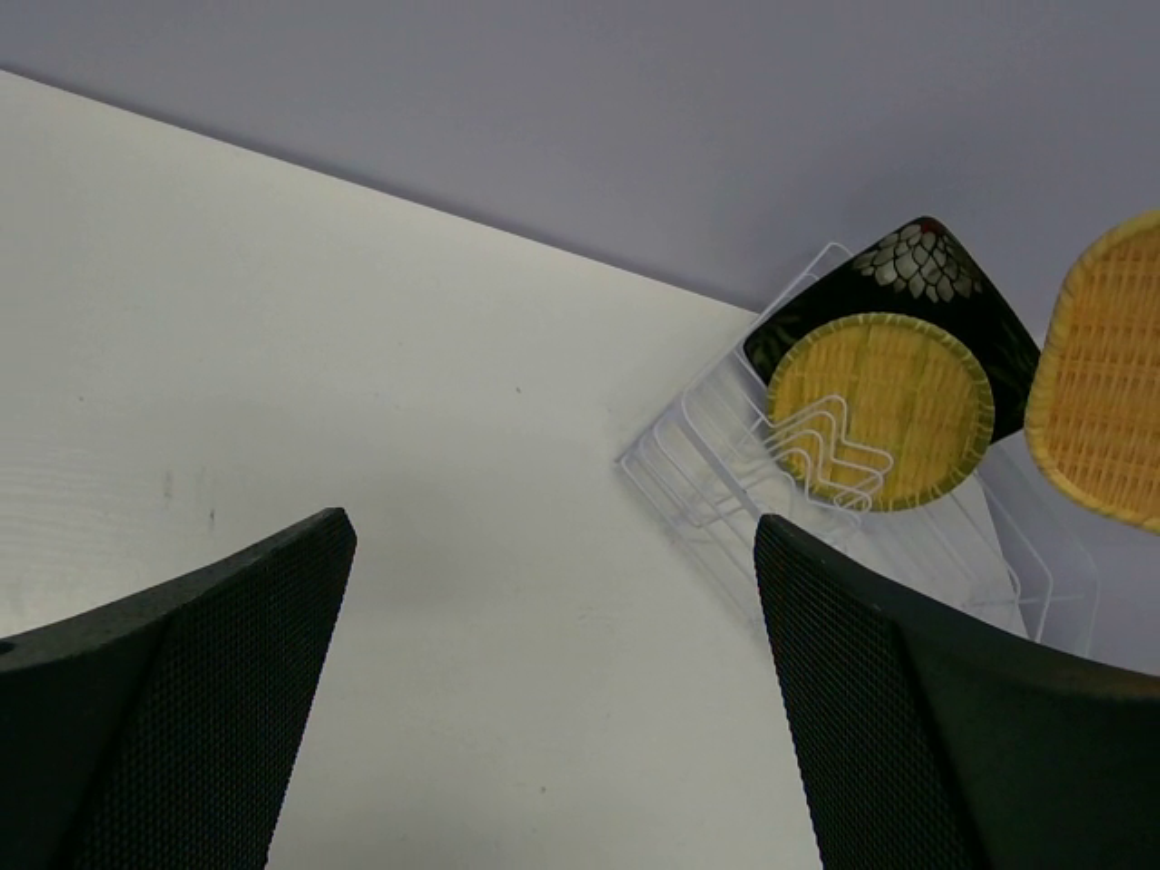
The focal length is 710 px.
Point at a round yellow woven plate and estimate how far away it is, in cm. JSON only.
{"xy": [916, 390], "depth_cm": 57.5}
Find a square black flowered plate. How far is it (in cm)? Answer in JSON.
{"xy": [919, 272], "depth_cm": 55.1}
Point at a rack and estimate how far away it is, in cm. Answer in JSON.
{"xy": [1037, 589], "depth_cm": 79.3}
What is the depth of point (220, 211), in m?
0.458
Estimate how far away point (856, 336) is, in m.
0.576
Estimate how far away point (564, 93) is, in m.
0.477
